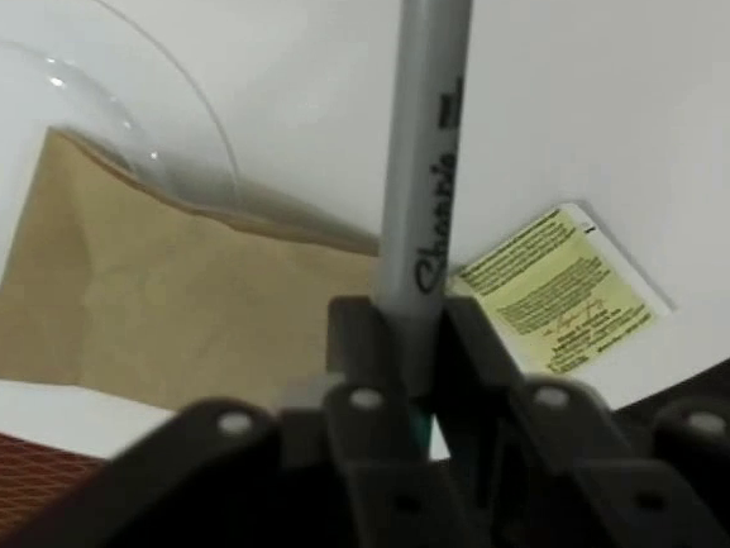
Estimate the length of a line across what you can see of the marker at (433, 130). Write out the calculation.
True span ≈ 1.1 cm
Endpoints: (390, 127), (459, 133)
Apparent span = √((459 − 390)² + (133 − 127)²) = 69 px
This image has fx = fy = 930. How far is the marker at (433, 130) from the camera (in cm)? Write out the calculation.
Depth = focal length × true span ÷ apparent span = 930 × 1.1 ÷ 69 = 14.8 cm
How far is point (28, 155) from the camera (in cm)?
33.5
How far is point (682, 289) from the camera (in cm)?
34.6
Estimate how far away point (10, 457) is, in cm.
78.2
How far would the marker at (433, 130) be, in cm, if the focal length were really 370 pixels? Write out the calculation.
Depth = focal length × true span ÷ apparent span = 370 × 1.1 ÷ 69 = 5.9 cm
